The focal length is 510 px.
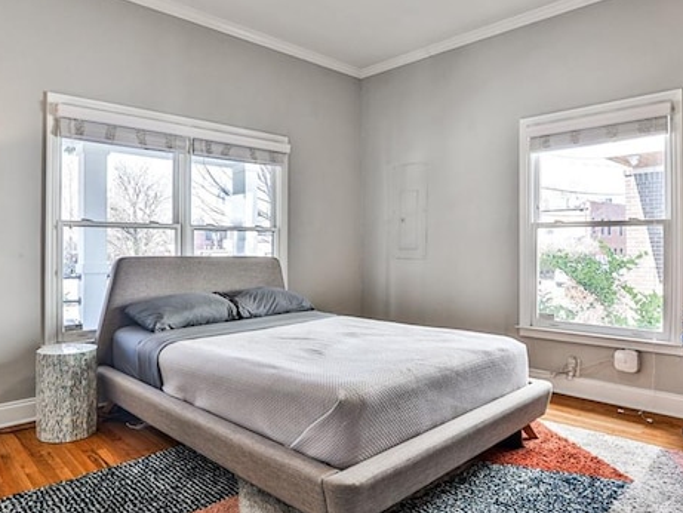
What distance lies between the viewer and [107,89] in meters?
3.35

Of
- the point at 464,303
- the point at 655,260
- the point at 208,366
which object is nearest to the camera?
the point at 208,366

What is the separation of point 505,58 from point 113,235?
10.9ft

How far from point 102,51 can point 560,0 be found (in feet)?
10.8

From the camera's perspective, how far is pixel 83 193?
3.30 meters

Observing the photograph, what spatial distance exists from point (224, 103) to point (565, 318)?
3.11 m

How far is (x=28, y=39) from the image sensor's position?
300 cm

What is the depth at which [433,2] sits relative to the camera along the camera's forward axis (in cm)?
377

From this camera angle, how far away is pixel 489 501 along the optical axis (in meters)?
2.24

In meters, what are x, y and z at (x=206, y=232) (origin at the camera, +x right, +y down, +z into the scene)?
(-1.08, -0.20, 4.02)

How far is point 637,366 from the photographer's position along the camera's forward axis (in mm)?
3614

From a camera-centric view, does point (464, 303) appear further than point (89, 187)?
Yes

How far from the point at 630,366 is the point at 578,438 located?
0.89 m

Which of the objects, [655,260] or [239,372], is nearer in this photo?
[239,372]

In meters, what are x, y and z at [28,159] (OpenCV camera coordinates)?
(-1.95, -0.60, 3.03)

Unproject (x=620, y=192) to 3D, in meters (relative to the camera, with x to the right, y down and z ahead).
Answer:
(1.92, -0.45, 3.72)

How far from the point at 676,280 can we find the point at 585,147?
42.5 inches

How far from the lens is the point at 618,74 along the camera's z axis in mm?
3656

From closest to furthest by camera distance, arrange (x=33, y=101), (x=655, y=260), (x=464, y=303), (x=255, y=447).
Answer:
(x=255, y=447), (x=33, y=101), (x=655, y=260), (x=464, y=303)

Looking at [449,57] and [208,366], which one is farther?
[449,57]

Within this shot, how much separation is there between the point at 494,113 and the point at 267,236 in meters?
2.15

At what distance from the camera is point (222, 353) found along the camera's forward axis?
2.47m

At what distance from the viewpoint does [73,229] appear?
10.6 ft
